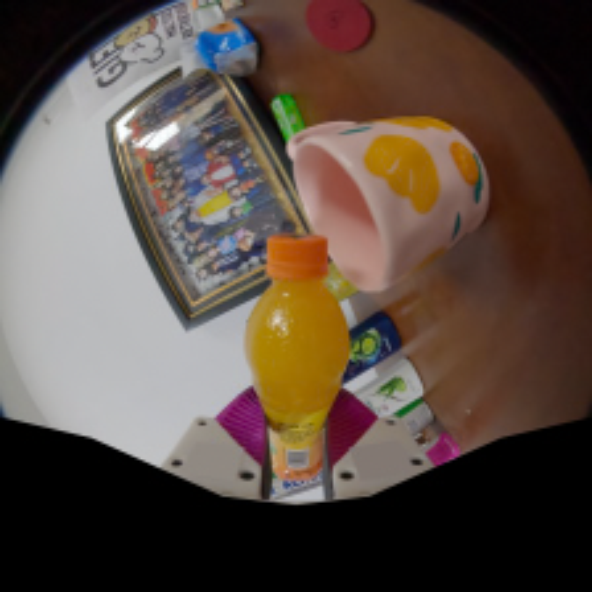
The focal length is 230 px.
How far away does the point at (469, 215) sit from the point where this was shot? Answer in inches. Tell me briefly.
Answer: Around 3.7 in.
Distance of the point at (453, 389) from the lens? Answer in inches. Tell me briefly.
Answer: About 9.3 in.
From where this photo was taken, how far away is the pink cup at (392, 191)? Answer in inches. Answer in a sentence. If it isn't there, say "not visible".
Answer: It's 3.0 in away.
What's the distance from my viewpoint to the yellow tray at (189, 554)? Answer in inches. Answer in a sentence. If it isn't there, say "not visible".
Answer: not visible
